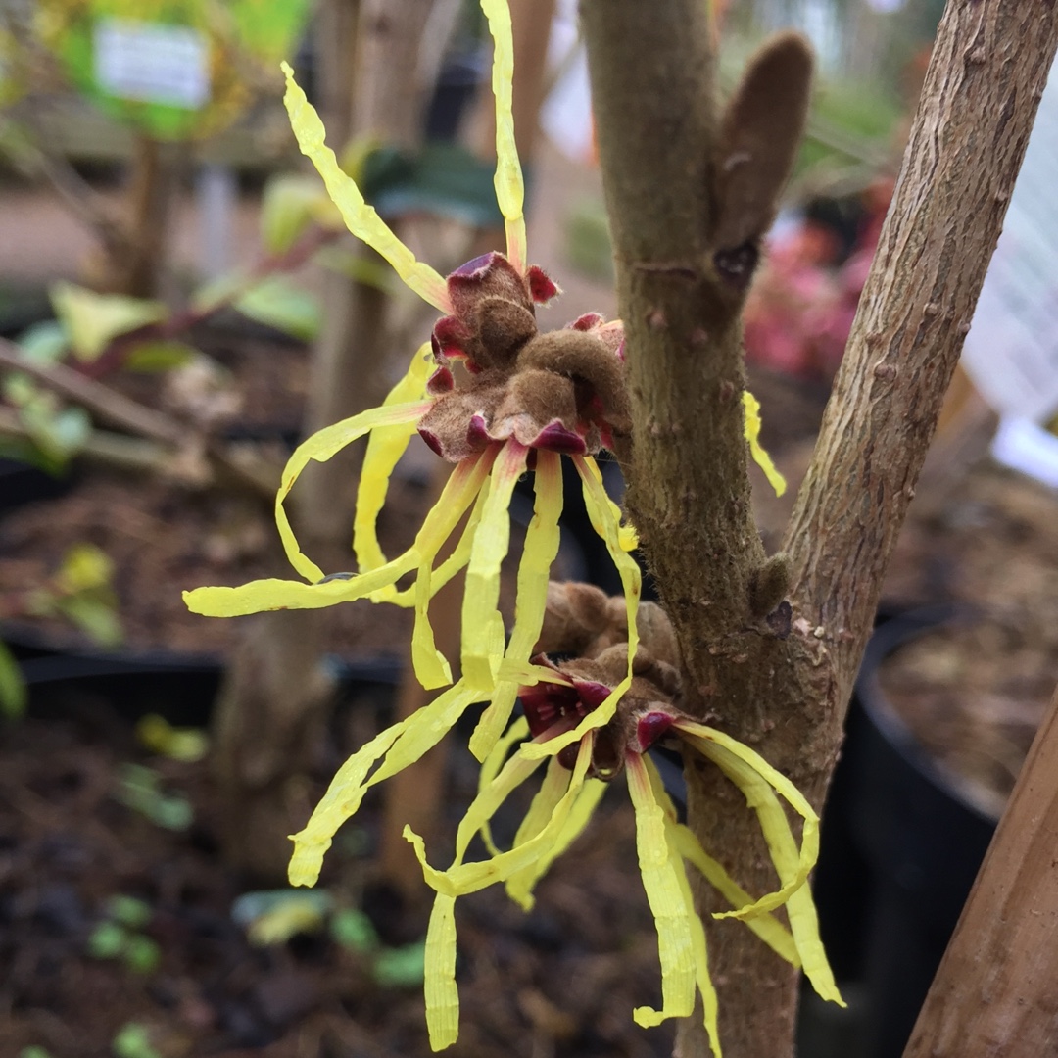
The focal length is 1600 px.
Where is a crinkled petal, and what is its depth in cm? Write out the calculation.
Pixel: (527, 596)
Edges: (483, 758), (558, 456)
Apparent span = sqrt((558 - 483)**2 + (758 - 456)**2) = 311 px
Real span ~ 1.8 cm
Distance = focal length * real span / apparent span = 1600 * 1.8 / 311 = 9.3 cm
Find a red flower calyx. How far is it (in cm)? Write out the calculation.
Pixel: (520, 368)
Edges: (440, 319), (626, 434)
Apparent span = sqrt((626 - 440)**2 + (434 - 319)**2) = 219 px
Real span ~ 1.2 cm
Distance = focal length * real span / apparent span = 1600 * 1.2 / 219 = 8.8 cm
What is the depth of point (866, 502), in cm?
9.3
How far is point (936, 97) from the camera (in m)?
0.09
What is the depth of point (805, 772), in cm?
9.4
